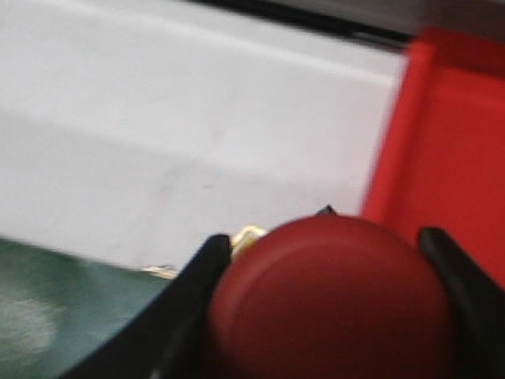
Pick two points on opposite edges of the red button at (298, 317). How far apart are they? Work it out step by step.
Actual span ≈ 3.4 cm
Edge pixels: (208, 317), (449, 317)
Apparent span = 449 − 208 = 241 px
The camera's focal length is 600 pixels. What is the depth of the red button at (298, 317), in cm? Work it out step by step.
Depth = focal length × actual span ÷ apparent span = 600 × 3.4 ÷ 241 = 8.5 cm
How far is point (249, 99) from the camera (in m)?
0.39
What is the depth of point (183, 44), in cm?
40.0
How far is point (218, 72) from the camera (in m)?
0.39
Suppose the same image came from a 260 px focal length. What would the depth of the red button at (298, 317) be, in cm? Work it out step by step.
Depth = focal length × actual span ÷ apparent span = 260 × 3.4 ÷ 241 = 3.7 cm
